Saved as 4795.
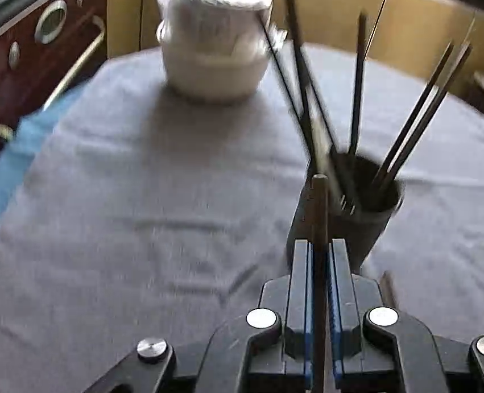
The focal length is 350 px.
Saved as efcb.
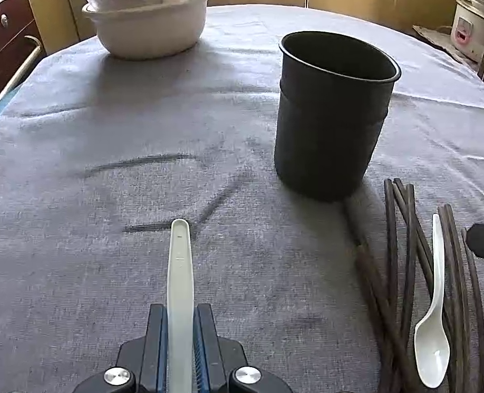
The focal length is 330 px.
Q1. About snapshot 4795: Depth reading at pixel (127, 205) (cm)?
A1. approximately 34.9cm

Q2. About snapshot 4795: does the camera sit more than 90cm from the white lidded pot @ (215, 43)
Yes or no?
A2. no

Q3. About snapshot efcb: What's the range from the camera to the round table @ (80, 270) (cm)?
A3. approximately 18.9cm

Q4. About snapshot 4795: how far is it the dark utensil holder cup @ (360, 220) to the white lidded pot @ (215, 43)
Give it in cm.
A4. approximately 29.8cm

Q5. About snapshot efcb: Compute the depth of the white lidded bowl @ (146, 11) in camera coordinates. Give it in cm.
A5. approximately 33.0cm

